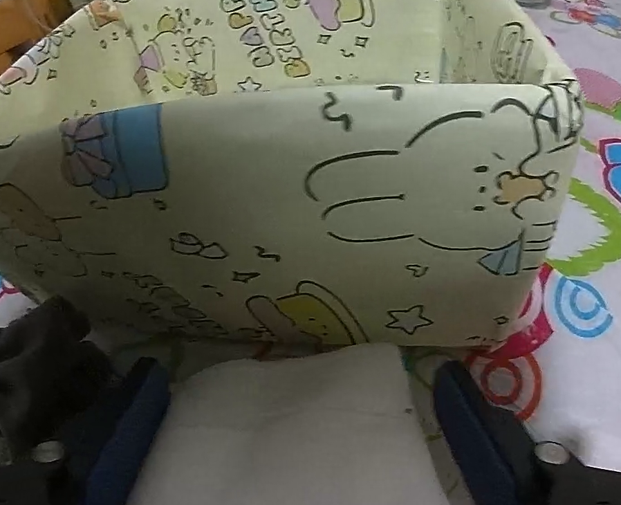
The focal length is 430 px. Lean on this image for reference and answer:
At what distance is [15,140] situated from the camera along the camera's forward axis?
8.3cm

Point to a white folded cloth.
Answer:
(290,487)

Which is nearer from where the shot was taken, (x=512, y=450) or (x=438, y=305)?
(x=512, y=450)

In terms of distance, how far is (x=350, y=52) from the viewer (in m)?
0.20

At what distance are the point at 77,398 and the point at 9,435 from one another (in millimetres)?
28

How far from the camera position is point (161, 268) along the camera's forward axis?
113 millimetres

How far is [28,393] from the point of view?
106 mm

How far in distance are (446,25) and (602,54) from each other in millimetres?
204

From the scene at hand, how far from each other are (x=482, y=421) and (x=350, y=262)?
4.9 centimetres

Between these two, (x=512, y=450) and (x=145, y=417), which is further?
(x=145, y=417)

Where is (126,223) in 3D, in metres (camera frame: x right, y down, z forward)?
(-0.045, -0.007, 0.098)

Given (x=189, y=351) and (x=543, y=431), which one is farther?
(x=189, y=351)

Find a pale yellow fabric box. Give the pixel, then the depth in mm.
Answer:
[270, 196], 86 mm

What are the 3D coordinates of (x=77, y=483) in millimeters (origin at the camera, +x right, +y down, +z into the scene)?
(-43, 43, 62)

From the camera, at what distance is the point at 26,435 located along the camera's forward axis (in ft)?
0.33

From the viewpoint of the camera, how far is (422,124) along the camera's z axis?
0.226ft

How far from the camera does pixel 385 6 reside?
179 millimetres

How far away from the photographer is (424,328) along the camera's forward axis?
125 mm

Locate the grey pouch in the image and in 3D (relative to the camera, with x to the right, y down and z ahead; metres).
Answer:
(28, 369), at (-0.088, 0.037, 0.108)

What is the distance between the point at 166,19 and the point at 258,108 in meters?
0.17
